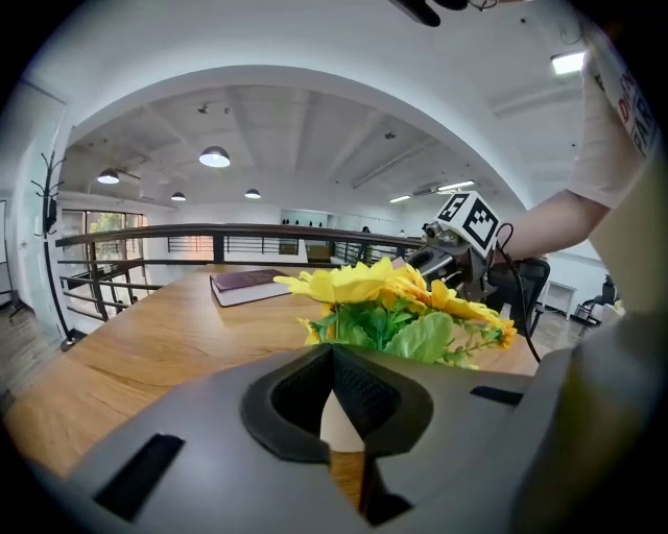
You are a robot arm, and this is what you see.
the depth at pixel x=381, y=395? 2.4 inches
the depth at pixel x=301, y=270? 31.6 inches
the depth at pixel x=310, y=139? 136.0 inches
